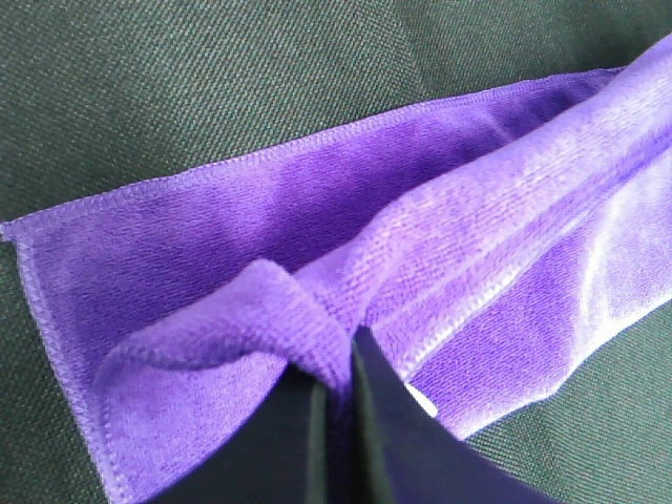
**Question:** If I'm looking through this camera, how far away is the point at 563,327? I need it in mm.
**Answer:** 217 mm.

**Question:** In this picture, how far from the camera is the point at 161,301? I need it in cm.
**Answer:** 16.6 cm.

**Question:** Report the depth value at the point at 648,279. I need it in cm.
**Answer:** 24.6 cm.

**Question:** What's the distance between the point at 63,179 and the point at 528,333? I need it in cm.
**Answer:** 17.9 cm.

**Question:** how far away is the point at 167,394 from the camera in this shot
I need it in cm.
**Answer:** 15.7 cm.

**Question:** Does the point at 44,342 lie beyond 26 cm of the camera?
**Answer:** No.

